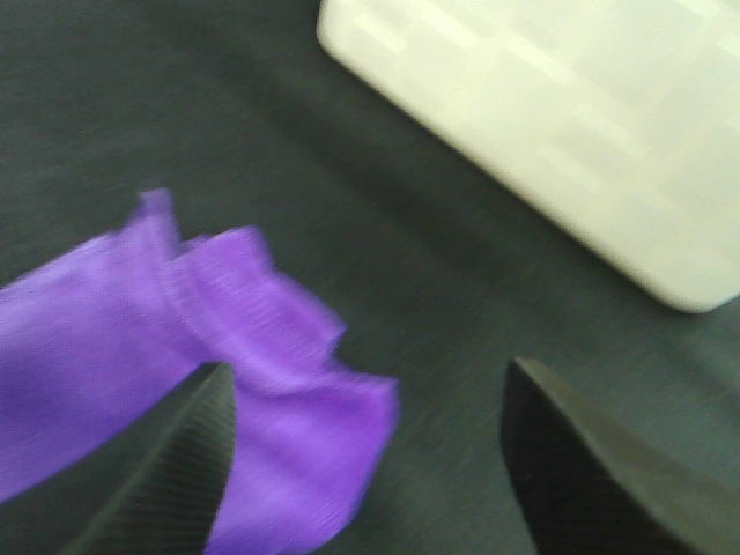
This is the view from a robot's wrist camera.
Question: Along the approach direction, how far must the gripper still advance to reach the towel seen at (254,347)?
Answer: approximately 9.6 centimetres

